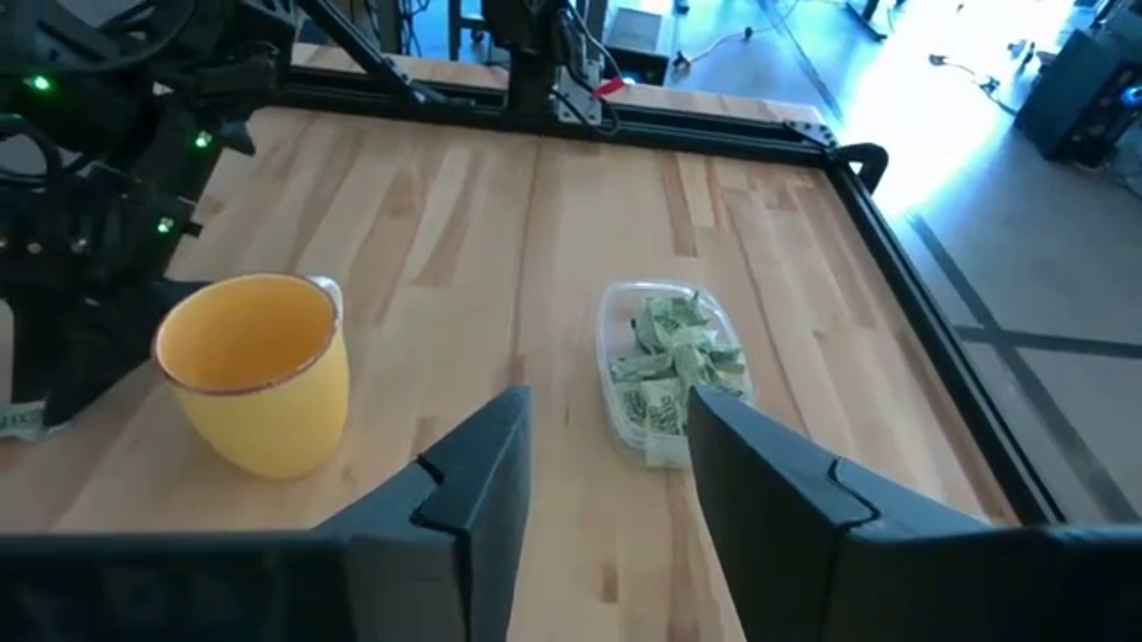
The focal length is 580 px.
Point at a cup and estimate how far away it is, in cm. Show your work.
Location: (252, 359)
Edge pixels: (245, 276), (258, 475)
Span in pixels = √((258 - 245)² + (475 - 276)²) = 199 px
Real span ≈ 11.4 cm
Depth = focal length × real span / span in pixels = 580 × 11.4 / 199 = 33.2 cm
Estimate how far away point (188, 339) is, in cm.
30.7
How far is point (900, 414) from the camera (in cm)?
43.9
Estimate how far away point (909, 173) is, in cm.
273.2
